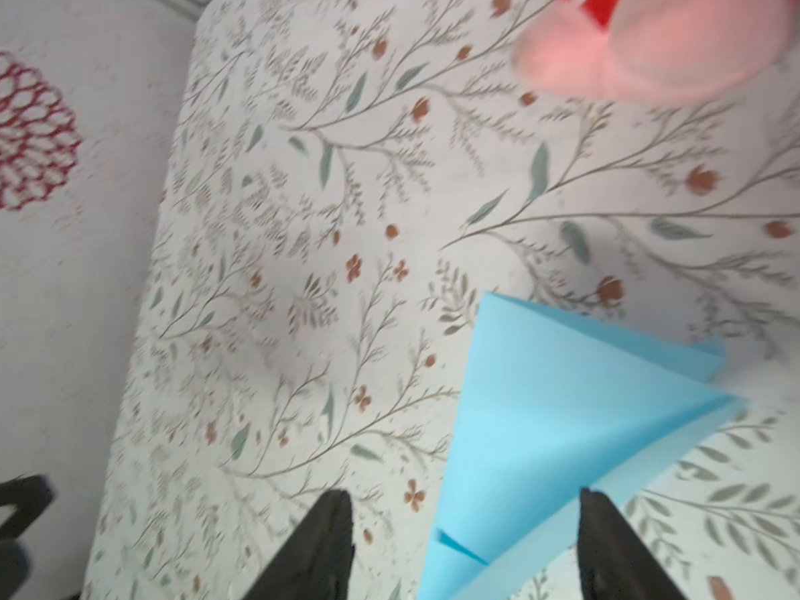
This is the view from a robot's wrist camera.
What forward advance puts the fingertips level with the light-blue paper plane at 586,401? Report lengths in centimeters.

5.1cm

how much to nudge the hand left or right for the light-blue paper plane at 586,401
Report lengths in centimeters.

4.1cm right

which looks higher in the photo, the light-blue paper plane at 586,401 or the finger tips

the light-blue paper plane at 586,401

